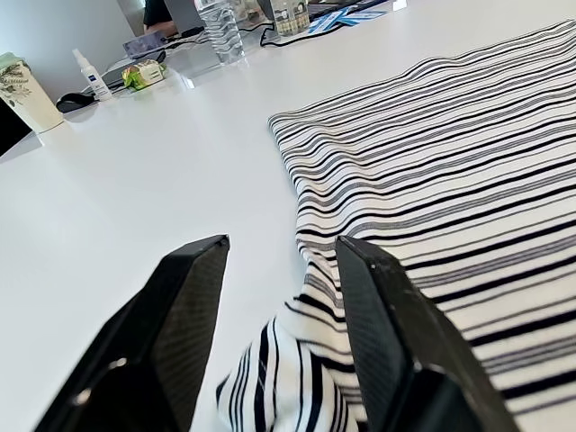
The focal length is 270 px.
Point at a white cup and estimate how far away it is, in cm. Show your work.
Location: (23, 89)
Edges: (8, 105), (39, 84)
Size in the image = √((39 - 8)² + (105 - 84)²) = 37 px
True size ≈ 8.1 cm
Depth = focal length × true size / size in the image = 270 × 8.1 / 37 = 59.1 cm
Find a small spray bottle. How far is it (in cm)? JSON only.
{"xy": [90, 76], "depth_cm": 70.1}
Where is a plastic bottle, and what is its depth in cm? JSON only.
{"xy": [220, 31], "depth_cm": 58.0}
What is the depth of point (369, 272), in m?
0.069
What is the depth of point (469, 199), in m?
0.166
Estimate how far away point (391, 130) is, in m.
0.248
